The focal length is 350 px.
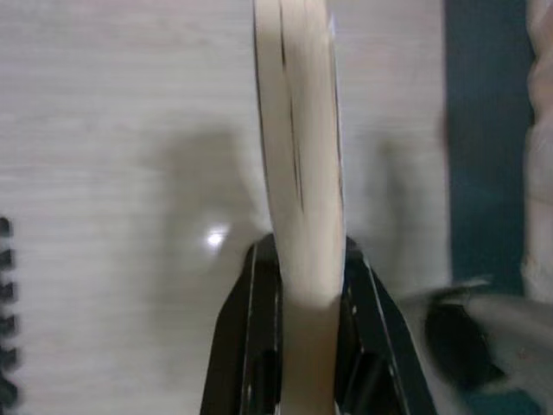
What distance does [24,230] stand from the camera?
1.698 ft

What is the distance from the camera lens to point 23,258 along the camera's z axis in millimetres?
520

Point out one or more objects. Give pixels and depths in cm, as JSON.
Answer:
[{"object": "thin book", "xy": [299, 156], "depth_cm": 6.6}]

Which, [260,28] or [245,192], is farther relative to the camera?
[245,192]

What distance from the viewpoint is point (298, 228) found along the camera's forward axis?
0.225ft

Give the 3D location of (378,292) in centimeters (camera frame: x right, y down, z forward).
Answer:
(2.1, 1.9, 7.5)

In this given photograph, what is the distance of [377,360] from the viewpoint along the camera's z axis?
2.47 inches

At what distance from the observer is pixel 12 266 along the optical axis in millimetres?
515

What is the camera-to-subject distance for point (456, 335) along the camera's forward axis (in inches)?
13.35

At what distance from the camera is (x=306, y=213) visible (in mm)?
68

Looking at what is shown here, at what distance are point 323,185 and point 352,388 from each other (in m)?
0.040

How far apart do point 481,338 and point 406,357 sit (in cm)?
32.0

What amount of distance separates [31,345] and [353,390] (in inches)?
24.57

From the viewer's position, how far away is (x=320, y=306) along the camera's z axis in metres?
0.071

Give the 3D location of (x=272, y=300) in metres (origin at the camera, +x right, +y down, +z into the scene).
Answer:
(-0.001, 0.018, 0.068)

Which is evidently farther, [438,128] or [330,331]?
[438,128]

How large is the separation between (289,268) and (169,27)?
600 millimetres

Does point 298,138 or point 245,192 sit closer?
point 298,138
